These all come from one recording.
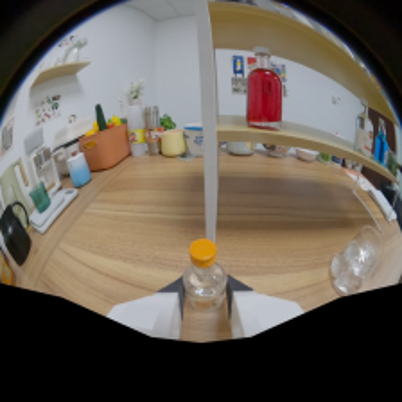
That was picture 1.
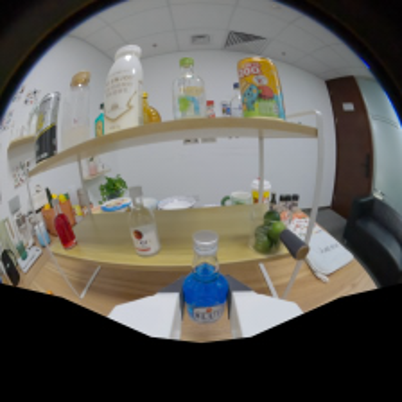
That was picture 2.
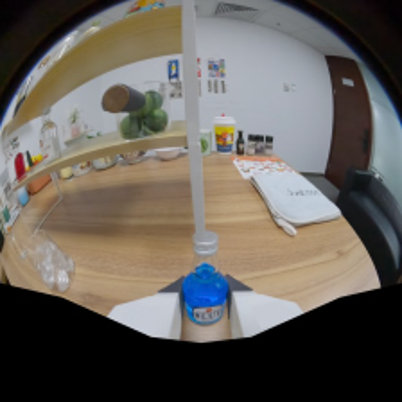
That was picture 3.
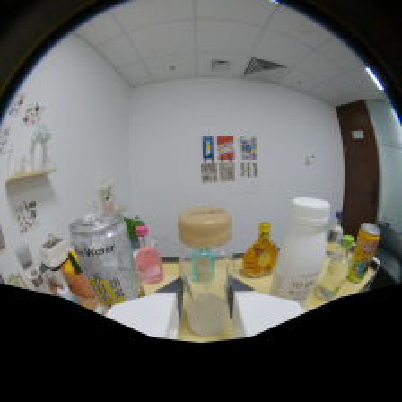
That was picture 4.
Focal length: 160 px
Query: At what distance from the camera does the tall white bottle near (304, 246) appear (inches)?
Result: 4.2
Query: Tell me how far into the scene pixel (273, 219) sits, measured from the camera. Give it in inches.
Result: 80.2
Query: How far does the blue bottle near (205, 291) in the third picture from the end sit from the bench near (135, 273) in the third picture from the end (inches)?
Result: 14.2
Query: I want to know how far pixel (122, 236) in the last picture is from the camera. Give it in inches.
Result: 4.5
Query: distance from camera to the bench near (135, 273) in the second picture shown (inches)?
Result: 14.6
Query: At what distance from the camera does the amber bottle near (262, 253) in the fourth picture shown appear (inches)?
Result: 8.8
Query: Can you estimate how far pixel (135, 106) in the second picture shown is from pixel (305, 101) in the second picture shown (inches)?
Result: 106.4
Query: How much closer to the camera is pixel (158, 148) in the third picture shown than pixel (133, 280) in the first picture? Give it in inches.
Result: 1.6
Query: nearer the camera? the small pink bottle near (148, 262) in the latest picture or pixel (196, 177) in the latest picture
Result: small pink bottle near (148, 262) in the latest picture
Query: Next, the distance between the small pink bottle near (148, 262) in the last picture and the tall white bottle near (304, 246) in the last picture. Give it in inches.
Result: 8.4
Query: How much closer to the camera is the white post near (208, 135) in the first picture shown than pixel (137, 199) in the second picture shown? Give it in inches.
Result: 2.5
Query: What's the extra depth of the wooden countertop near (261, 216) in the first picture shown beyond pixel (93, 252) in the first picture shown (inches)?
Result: 2.4
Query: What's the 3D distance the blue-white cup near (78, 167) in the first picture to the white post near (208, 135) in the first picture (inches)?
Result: 19.0
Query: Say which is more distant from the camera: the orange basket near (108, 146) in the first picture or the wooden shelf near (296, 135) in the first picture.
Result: orange basket
